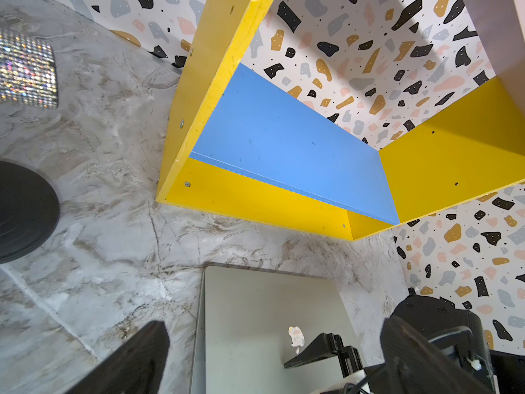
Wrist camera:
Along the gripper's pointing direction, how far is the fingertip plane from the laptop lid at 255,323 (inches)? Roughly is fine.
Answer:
The axial distance from the jaws to the laptop lid at 255,323 is 7 inches.
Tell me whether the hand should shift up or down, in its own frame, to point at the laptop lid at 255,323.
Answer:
To aim directly at the laptop lid at 255,323, the end effector must shift, in its own frame, down.
